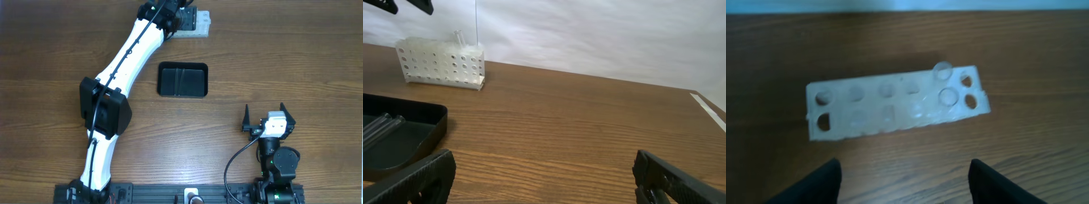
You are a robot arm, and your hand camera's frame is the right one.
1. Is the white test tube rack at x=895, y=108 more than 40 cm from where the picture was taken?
no
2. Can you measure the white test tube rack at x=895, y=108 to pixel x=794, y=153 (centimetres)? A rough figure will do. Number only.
16
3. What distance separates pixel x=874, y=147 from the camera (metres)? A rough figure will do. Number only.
0.26
